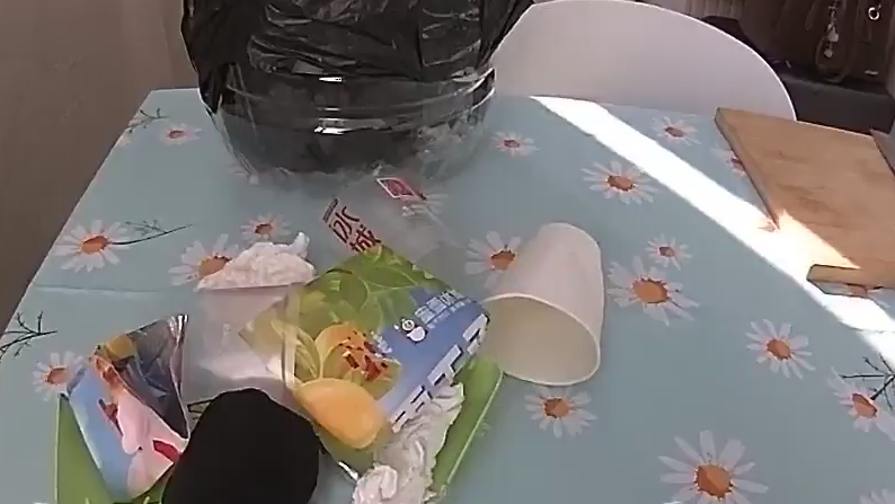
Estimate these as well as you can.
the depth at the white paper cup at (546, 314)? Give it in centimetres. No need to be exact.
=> 38 centimetres
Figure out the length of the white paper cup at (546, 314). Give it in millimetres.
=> 98 millimetres
